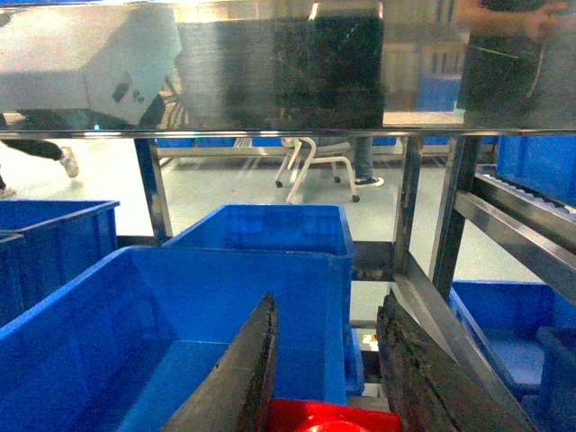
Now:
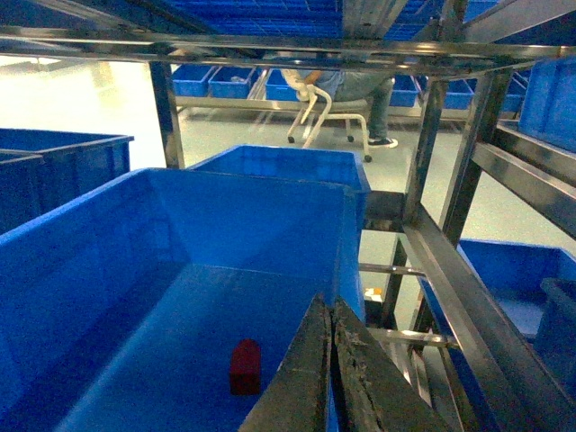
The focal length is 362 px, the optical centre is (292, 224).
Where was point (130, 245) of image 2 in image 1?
[114, 329]
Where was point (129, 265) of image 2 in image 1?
[112, 350]
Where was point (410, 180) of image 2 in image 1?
[397, 229]
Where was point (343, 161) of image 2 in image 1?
[329, 215]
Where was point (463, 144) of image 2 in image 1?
[445, 192]
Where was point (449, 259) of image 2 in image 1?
[440, 310]
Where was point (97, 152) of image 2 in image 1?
[82, 222]
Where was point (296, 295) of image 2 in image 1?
[288, 369]
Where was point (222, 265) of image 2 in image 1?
[210, 339]
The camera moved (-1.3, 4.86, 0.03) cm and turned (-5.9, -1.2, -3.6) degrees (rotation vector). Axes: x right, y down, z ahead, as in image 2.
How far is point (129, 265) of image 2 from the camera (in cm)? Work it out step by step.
In image 1: (112, 350)
Lens distortion: small
Corrected for the turn = (112, 350) rotated by (5.9, 1.2, 3.6) degrees = (120, 298)
Shift in y = 298 - 265 = 33 px
Pixels from centre = 298 - 224 = 74 px
Depth = (focal length * move down - pixels from centre * move ahead) / shift = (362 * 4.86 - 74 * 0.03) / 33 = (1759.32 - 2.22) / 33 = 1757.1 / 33 = 53.2 cm
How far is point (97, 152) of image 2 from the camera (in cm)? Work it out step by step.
In image 1: (82, 222)
Lens distortion: small
Corrected for the turn = (82, 222) rotated by (5.9, 1.2, 3.6) degrees = (92, 172)
Shift in y = 172 - 152 = 20 px
Pixels from centre = 172 - 224 = -52 px
Depth = (focal length * move down - pixels from centre * move ahead) / shift = (362 * 4.86 - (-52) * 0.03) / 20 = (1759.32 - (-1.56)) / 20 = 1760.88 / 20 = 88.0 cm
